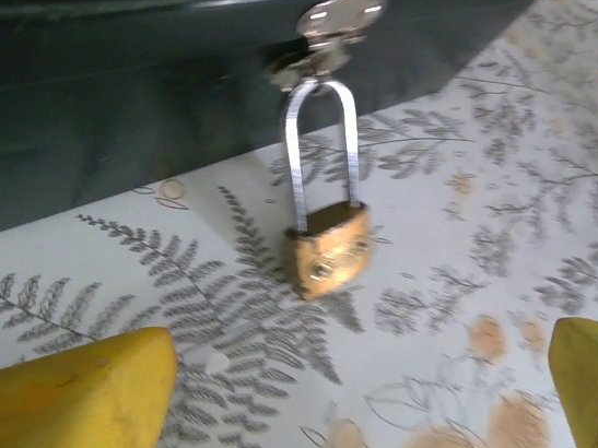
Operator: Should the robot move its gripper left or right to line up with the padlock at (x=328, y=255)?
Robot: left
Operator: To reach the hasp at (x=333, y=24) in this image, which way should the padlock at (x=328, y=255) go vertically?
Robot: up
Operator: Would advancing the gripper 17 mm along its pointing direction carry the fingertips beyond the point level with the hasp at (x=333, y=24)? Return a boolean.
Robot: False
